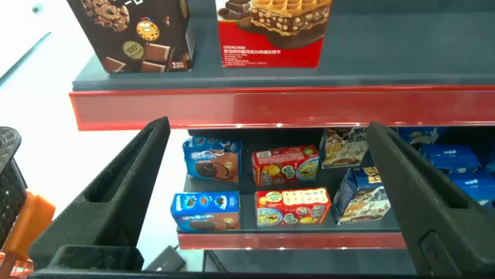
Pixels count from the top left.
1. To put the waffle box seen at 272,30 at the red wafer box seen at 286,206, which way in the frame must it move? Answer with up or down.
down
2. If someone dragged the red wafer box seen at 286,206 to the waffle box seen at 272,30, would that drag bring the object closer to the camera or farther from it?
closer
